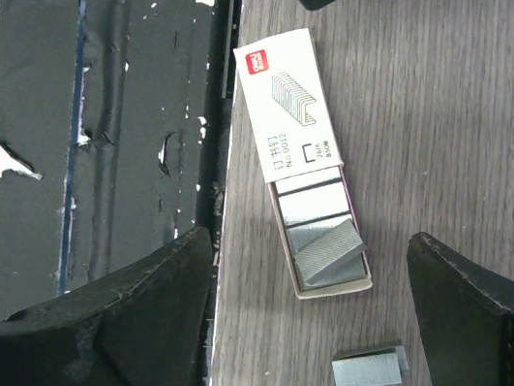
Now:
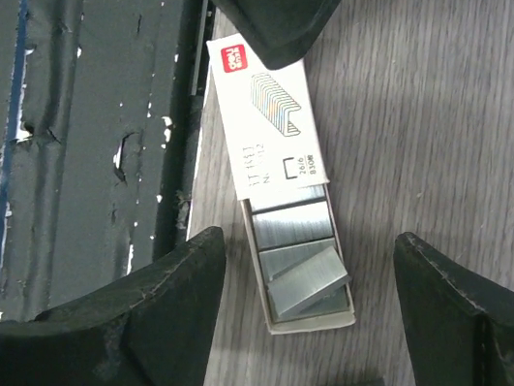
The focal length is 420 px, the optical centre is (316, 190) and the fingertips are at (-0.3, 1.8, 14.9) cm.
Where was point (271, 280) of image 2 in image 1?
[297, 253]
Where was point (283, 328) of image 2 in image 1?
[309, 293]
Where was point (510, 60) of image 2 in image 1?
[502, 48]
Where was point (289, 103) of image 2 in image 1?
[306, 97]
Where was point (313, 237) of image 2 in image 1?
[332, 214]
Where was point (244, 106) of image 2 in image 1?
[267, 102]
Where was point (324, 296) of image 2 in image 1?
[344, 263]
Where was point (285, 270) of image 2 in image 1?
[308, 243]
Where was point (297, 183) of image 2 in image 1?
[316, 166]
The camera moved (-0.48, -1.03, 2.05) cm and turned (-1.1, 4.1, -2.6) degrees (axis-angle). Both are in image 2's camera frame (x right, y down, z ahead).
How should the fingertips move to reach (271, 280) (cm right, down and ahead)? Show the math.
Same point in image 1: (297, 253)
Lens distortion: small
With the camera's turn undone = (297, 253) rotated by (1.1, -4.1, 2.6) degrees = (264, 244)
Shift in y = 244 − 280 = -36 px
Pixels from centre = 244 − 190 = 54 px
Depth = (focal length × move down − pixels from centre × move ahead) / shift = (420 × (-1.03) − 54 × 2.05) / (-36) = (-432.6 − 110.7) / (-36) = -543.3 / (-36) = 15.1 cm
Right of the camera = (x − centre x) × depth / focal length = (271 − 316) × 15.1 / 420 = -1.6 cm
Down from the camera = (y − centre y) × depth / focal length = (280 − 190) × 15.1 / 420 = 3.2 cm
Offset = (right, down, depth) − fingertips = (-1.6, 3.2, 15.1) − (-0.3, 1.8, 14.9) = (-1.3, 1.4, 0.2) cm
Between the fingers? maybe
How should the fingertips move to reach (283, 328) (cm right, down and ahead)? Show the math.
Same point in image 1: (309, 293)
Lens distortion: small
With the camera's turn undone = (309, 293) rotated by (1.1, -4.1, 2.6) degrees = (274, 284)
Shift in y = 284 − 328 = -44 px
Pixels from centre = 284 − 190 = 94 px
Depth = (focal length × move down − pixels from centre × move ahead) / shift = (420 × (-1.03) − 94 × 2.05) / (-44) = (-432.6 − 192.7) / (-44) = -625.3 / (-44) = 14.2 cm
Right of the camera = (x − centre x) × depth / focal length = (283 − 316) × 14.2 / 420 = -1.1 cm
Down from the camera = (y − centre y) × depth / focal length = (328 − 190) × 14.2 / 420 = 4.7 cm
Offset = (right, down, depth) − fingertips = (-1.1, 4.7, 14.2) − (-0.3, 1.8, 14.9) = (-0.8, 2.9, -0.7) cm
Between the fingers? maybe
